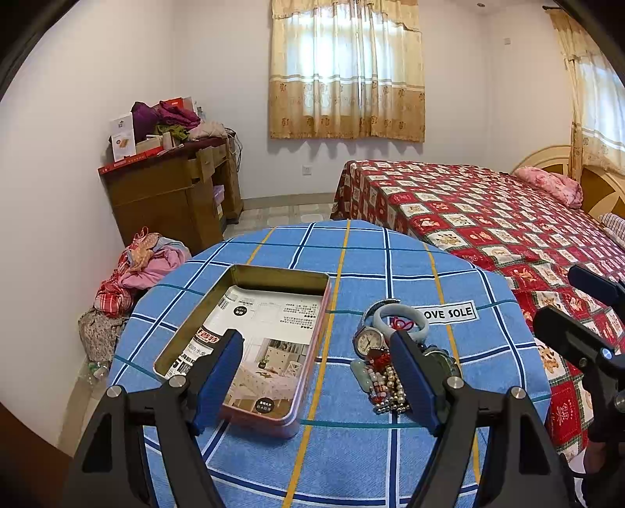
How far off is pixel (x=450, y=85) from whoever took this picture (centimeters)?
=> 162.4 centimeters
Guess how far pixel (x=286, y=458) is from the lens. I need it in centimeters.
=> 15.9 centimeters
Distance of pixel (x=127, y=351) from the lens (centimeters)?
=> 23.5 centimeters
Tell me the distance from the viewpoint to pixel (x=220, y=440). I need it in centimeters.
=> 16.8 centimeters
